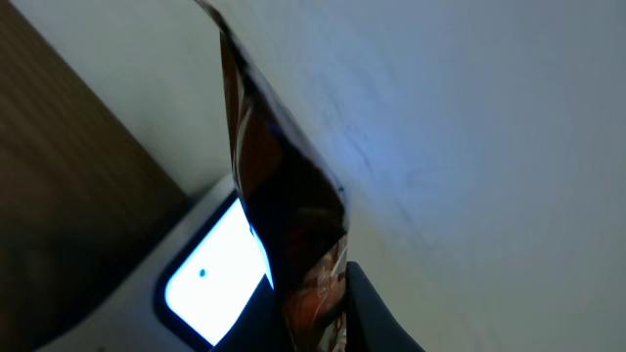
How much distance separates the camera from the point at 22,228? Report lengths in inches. 6.3in.
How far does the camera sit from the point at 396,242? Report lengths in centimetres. 25.1cm.
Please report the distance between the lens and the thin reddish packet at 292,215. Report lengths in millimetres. 67mm.
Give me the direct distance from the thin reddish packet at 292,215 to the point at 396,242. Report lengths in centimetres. 20.2cm.
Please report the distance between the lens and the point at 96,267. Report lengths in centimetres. 18.0cm.
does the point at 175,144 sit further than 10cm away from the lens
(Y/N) Y.
